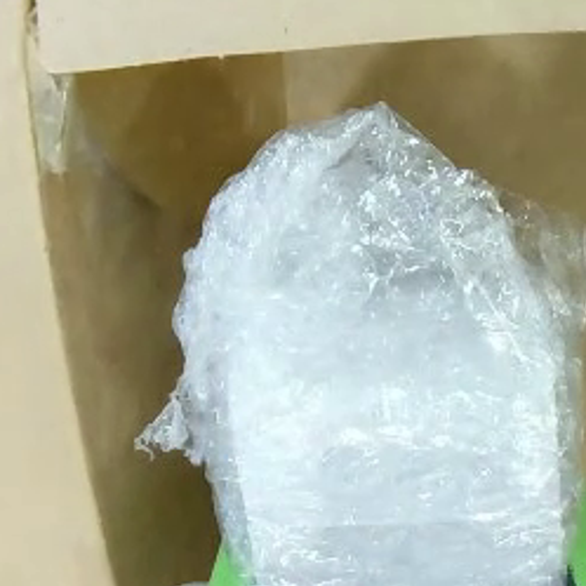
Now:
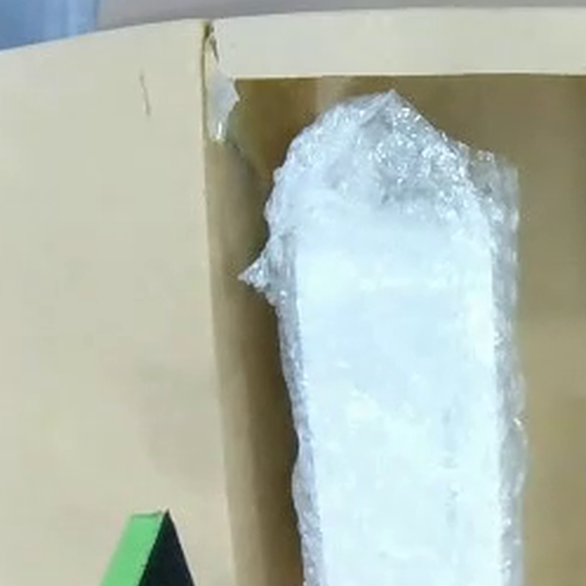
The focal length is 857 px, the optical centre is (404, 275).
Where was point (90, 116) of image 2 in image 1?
out of view
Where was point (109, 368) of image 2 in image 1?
out of view
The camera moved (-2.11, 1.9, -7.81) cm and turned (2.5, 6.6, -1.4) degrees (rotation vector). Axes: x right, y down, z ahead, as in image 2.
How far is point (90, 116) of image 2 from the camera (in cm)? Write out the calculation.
Same point in image 1: out of view, so can't triangulate
Depth: about 20.5 cm
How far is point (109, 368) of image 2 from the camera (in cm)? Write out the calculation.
Same point in image 1: out of view, so can't triangulate
Depth: about 21.4 cm
